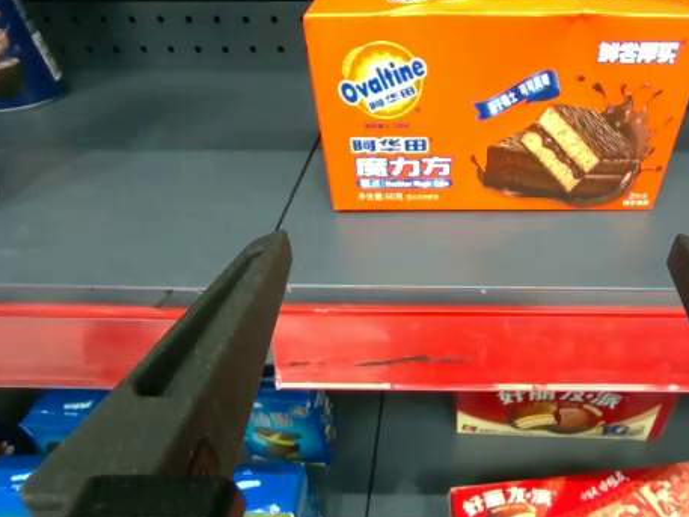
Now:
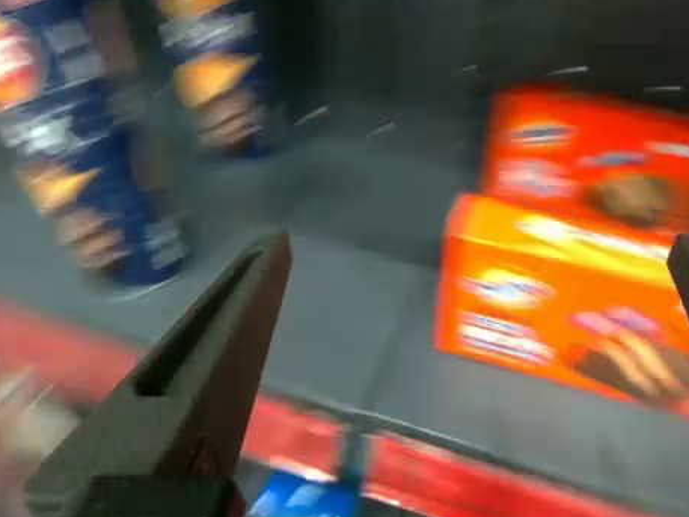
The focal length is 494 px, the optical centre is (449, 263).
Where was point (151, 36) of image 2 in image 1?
out of view
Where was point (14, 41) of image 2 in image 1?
out of view
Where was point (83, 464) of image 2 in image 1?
on the gripper
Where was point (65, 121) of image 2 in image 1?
out of view
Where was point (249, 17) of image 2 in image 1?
out of view
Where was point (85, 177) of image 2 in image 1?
out of view
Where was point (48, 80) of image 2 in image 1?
out of view
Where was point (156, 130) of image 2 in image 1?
out of view
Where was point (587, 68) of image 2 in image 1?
out of view
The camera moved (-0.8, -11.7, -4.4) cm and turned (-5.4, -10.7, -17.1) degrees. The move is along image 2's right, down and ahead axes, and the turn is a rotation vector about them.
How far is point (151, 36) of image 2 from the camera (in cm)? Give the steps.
In image 1: out of view, so can't triangulate
Depth ≈ 51.8 cm
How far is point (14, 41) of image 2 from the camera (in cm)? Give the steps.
In image 1: out of view, so can't triangulate
Depth ≈ 22.6 cm
